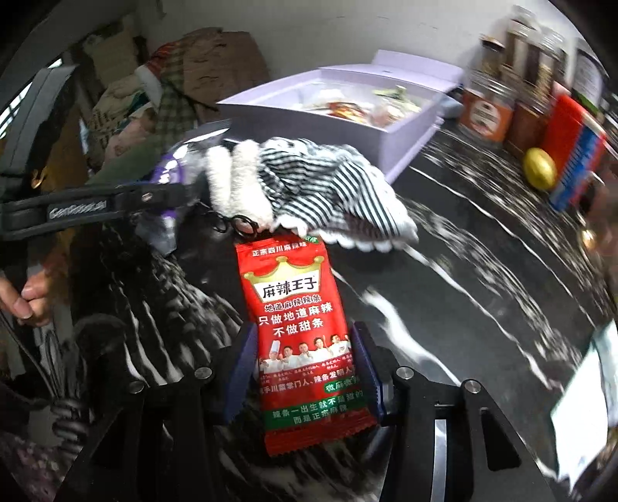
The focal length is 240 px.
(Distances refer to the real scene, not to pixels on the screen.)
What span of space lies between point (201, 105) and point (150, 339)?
75.6 cm

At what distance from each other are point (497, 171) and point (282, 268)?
296 mm

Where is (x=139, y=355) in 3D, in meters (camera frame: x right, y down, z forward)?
(-0.114, 0.063, 0.125)

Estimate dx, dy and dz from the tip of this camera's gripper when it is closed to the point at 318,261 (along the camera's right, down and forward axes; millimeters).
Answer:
(7, -38, 15)

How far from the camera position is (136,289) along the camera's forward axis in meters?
0.156

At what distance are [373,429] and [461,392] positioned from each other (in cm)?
5.7

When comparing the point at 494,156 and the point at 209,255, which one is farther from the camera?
the point at 494,156

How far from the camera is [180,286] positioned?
15.5 centimetres

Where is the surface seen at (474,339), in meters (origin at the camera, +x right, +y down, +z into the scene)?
(0.105, 0.047, 0.115)

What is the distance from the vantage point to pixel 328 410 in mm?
96

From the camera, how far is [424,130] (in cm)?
23.0

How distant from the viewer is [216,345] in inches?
5.08

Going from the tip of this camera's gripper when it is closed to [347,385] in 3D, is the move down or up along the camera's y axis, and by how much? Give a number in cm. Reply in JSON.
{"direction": "down", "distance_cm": 2.2}

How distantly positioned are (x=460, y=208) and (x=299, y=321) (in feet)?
0.568

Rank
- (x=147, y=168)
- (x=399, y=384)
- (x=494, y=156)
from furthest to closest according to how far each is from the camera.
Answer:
(x=147, y=168)
(x=494, y=156)
(x=399, y=384)

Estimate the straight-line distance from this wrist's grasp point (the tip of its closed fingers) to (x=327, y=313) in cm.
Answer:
1.5

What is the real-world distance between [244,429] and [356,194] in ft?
0.492

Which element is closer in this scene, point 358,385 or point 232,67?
point 358,385

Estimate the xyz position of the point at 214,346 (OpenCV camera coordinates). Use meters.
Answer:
(-0.054, 0.049, 0.129)

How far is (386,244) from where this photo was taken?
0.149 meters

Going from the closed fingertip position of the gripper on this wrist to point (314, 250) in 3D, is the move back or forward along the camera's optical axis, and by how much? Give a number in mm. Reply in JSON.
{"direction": "forward", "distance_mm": 20}

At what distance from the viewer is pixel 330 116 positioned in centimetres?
16.6

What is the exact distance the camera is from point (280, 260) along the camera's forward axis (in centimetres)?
14.6

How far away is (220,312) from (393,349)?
0.106m

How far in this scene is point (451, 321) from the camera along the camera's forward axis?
125mm

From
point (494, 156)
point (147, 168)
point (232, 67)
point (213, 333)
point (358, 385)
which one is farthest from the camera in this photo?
point (147, 168)

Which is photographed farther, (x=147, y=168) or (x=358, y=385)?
(x=147, y=168)
